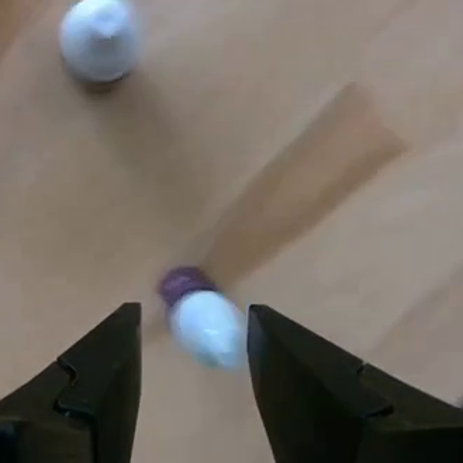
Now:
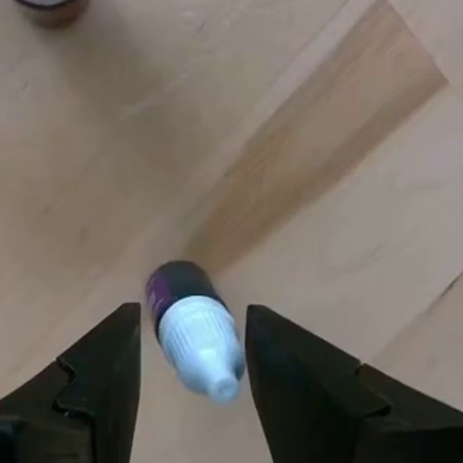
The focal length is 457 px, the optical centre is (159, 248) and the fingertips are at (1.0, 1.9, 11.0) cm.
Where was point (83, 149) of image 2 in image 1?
[114, 186]
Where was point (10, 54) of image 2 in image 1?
[61, 113]
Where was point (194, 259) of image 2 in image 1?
[203, 267]
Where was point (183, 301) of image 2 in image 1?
[193, 295]
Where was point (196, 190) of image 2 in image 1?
[208, 217]
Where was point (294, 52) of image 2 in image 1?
[288, 118]
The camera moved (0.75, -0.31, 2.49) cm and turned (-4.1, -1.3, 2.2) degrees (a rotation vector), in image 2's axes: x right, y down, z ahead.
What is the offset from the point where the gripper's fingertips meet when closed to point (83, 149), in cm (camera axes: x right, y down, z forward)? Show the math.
Same point in image 1: (114, 186)
Lens distortion: small
With the camera's turn undone = (114, 186) rotated by (4.1, 1.3, -2.2) degrees = (121, 154)
Shift in x = 121 - 83 = 38 px
Pixels from centre = 121 - 159 = -38 px
Depth = (focal length * move right - pixels from centre * move ahead) / shift = (457 * 0.75 - (-38) * 2.49) / 38 = (342.75 - (-94.62)) / 38 = 437.37 / 38 = 11.5 cm
Right of the camera = (x - centre x) * depth / focal length = (83 - 159) * 11.5 / 457 = -1.9 cm
Down from the camera = (y - centre y) * depth / focal length = (149 - 248) * 11.5 / 457 = -2.5 cm
Offset = (right, down, depth) - fingertips = (-1.9, -2.5, 11.5) - (1.0, 1.9, 11.0) = (-2.9, -4.4, 0.5) cm
Would the fingertips close on that exact spot? no
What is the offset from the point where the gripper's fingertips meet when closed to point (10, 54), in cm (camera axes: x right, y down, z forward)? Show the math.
Same point in image 1: (61, 113)
Lens distortion: small
With the camera's turn undone = (61, 113) rotated by (4.1, 1.3, -2.2) degrees = (64, 81)
Shift in x = 64 - 10 = 54 px
Pixels from centre = 64 - 159 = -95 px
Depth = (focal length * move right - pixels from centre * move ahead) / shift = (457 * 0.75 - (-95) * 2.49) / 54 = (342.75 - (-236.55)) / 54 = 579.3 / 54 = 10.7 cm
Right of the camera = (x - centre x) * depth / focal length = (10 - 159) * 10.7 / 457 = -3.5 cm
Down from the camera = (y - centre y) * depth / focal length = (54 - 248) * 10.7 / 457 = -4.5 cm
Offset = (right, down, depth) - fingertips = (-3.5, -4.5, 10.7) - (1.0, 1.9, 11.0) = (-4.5, -6.4, -0.3) cm
Would the fingertips close on that exact spot? no
